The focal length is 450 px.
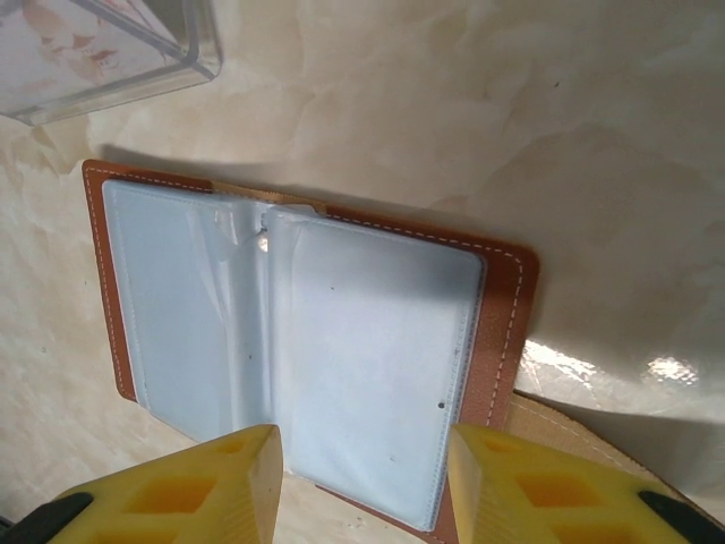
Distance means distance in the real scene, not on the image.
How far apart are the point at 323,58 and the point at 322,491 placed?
149 millimetres

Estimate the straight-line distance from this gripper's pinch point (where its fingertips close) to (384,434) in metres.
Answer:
0.044

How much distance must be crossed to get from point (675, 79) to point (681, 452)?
84mm

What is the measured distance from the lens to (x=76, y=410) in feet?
0.805

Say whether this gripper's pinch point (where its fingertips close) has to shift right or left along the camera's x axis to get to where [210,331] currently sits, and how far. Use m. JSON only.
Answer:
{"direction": "left", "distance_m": 0.052}

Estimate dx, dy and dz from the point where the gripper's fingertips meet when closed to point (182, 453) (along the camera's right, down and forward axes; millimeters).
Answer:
(-31, -5, -17)

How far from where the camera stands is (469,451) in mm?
76

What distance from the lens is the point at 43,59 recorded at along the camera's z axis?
0.460 feet

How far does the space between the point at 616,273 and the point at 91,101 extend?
0.177 meters

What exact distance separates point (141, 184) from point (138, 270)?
31 mm

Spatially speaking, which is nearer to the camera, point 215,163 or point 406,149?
point 406,149

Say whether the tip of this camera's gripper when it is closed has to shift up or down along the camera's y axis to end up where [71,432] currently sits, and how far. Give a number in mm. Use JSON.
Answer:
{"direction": "down", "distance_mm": 55}

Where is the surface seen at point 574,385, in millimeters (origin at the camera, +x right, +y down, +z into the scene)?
(53, 27, 111)

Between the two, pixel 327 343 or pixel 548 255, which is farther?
pixel 327 343

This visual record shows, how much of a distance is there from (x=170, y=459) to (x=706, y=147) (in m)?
0.113

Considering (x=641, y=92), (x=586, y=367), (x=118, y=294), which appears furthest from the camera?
(x=118, y=294)

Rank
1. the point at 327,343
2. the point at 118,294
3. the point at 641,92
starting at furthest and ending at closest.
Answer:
the point at 118,294
the point at 327,343
the point at 641,92

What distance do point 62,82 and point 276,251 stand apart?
3.87 inches

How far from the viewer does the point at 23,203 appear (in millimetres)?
201

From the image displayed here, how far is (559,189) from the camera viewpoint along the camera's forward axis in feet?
0.324

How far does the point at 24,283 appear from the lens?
8.86 inches

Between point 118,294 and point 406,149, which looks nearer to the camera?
point 406,149

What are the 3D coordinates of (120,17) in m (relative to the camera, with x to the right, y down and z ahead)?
(-0.065, -0.069, 0.118)

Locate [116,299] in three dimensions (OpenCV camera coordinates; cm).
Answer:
(-9.7, 0.9, 17.5)

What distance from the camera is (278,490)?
3.57 inches

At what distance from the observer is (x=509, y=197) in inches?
4.10

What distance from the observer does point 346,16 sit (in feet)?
0.353
